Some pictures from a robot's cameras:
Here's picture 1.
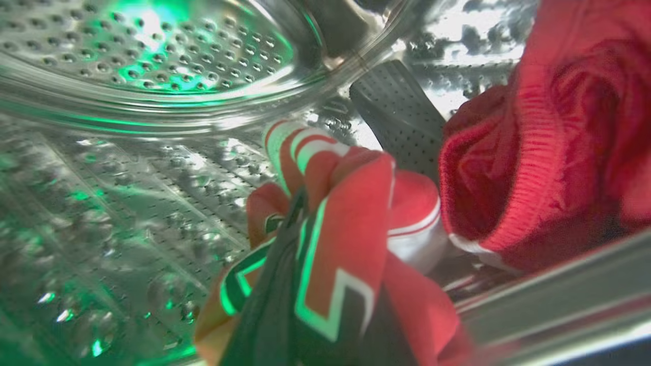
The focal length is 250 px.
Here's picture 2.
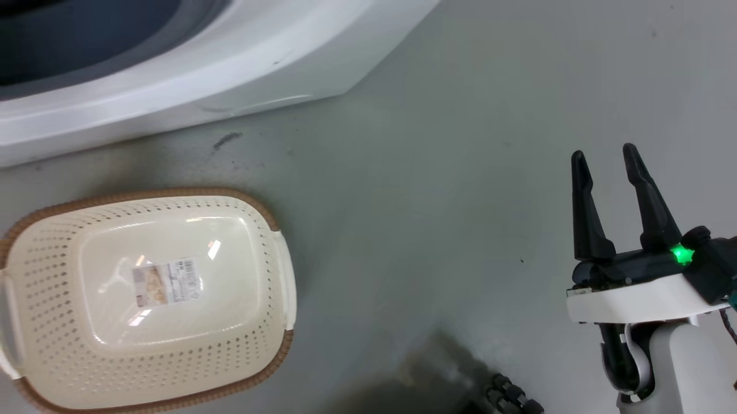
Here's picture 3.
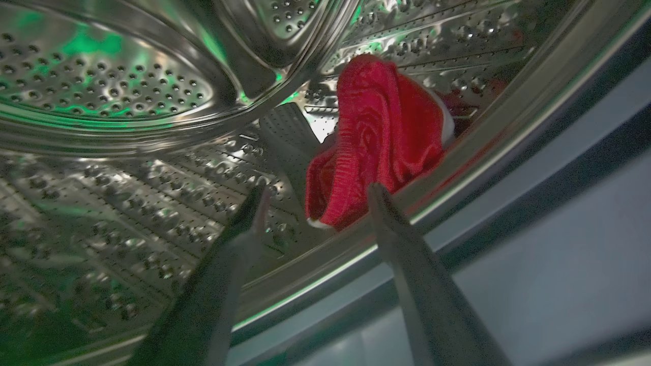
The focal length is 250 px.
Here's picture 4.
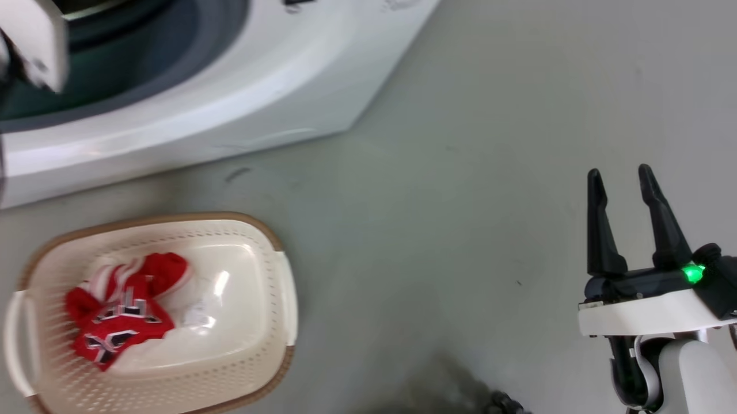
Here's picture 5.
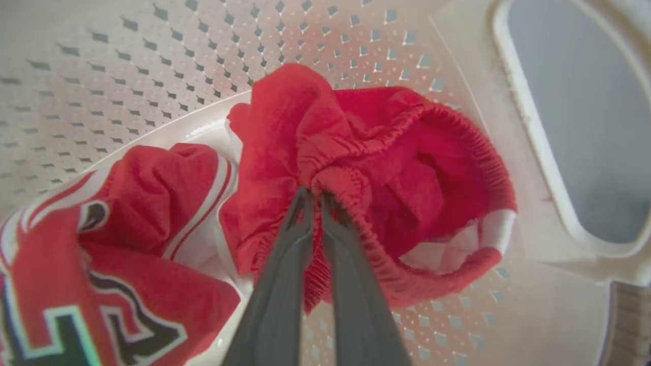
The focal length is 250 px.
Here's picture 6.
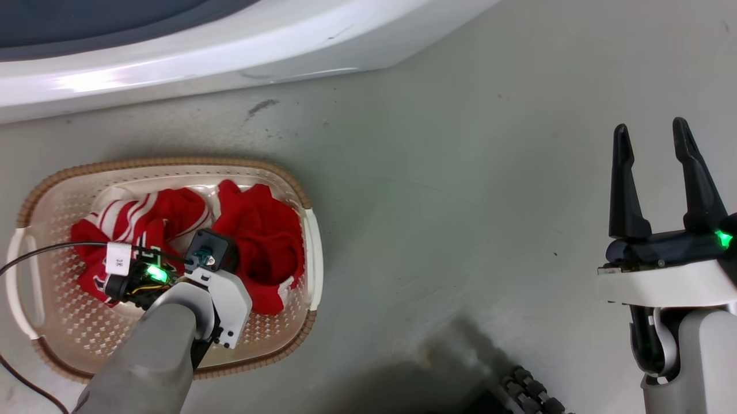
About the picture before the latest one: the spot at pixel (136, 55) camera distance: 12 cm
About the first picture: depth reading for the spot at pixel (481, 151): 15 cm
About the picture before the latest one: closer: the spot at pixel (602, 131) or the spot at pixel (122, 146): the spot at pixel (122, 146)
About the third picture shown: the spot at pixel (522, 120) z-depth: 12 cm
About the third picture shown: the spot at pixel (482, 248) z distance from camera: 13 cm
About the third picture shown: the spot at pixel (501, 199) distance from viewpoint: 13 cm
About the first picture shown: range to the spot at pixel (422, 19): 28 cm
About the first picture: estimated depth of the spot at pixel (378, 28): 30 cm
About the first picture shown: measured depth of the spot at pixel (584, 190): 11 cm
